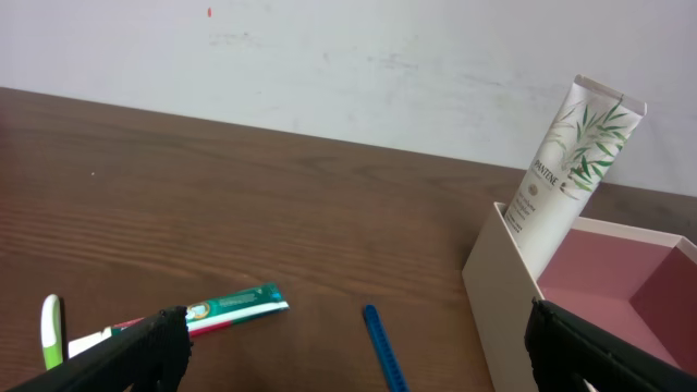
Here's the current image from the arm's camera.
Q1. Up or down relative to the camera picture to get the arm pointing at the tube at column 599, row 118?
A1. up

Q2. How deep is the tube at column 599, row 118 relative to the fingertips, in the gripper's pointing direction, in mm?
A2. 163

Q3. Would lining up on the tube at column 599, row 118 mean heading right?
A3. Yes.

